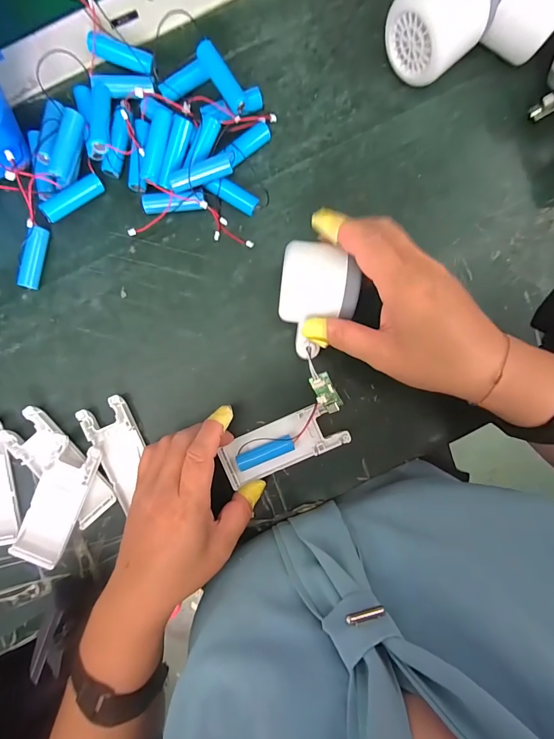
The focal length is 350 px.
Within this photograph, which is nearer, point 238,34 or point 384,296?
point 384,296

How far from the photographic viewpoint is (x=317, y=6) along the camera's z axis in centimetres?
30.0

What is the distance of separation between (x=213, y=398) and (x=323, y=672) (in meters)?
0.198

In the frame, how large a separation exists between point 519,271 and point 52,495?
1.429 ft

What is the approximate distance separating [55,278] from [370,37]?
326 mm

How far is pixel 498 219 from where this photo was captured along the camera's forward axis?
12.16 inches

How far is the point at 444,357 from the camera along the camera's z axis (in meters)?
0.222

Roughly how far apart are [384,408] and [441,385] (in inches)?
3.27

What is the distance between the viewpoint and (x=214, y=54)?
0.276 m

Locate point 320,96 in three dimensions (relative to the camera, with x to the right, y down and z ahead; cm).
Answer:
(3.5, -22.4, 30.2)

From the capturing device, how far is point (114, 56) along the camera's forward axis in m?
0.286

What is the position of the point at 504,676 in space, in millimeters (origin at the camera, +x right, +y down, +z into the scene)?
(110, 149, 168)

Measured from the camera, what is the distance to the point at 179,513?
23.0 centimetres

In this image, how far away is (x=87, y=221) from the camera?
295 millimetres

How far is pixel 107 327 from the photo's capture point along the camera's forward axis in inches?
11.66

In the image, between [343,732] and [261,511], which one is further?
[261,511]

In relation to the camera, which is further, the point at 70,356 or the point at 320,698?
the point at 70,356

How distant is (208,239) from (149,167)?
2.66 inches

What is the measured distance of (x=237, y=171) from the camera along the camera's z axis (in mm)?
299

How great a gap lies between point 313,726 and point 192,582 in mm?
109

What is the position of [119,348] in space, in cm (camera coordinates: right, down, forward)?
(-13.4, -1.7, 29.6)
